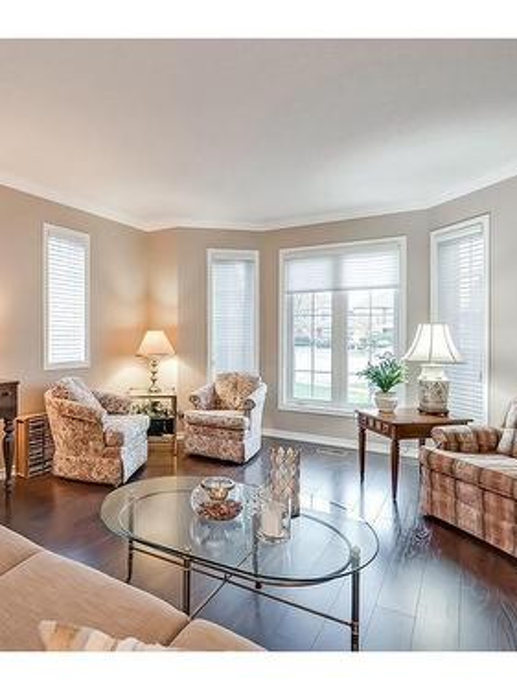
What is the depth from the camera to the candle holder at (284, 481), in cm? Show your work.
Opposite edges: (290, 446), (290, 517)
Real size across the line of sight ≈ 32.4 cm
Size in pixels = 517 - 446 = 71 px
Focal length ≈ 440 px
Distance = focal length × real size / size in pixels = 440 × 32.4 / 71 = 200.8 cm
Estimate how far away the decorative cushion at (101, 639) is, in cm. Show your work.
Opposite edges: (41, 642), (170, 648)
Real size across the line of sight ≈ 22.5 cm
Size in pixels = √((170 - 41)² + (648 - 642)²) = 129 px
Distance = focal length × real size / size in pixels = 440 × 22.5 / 129 = 76.7 cm
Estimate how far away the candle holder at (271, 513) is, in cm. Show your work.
Opposite edges: (269, 487), (269, 540)
Real size across the line of sight ≈ 23.3 cm
Size in pixels = 540 - 487 = 53 px
Distance = focal length × real size / size in pixels = 440 × 23.3 / 53 = 193.4 cm
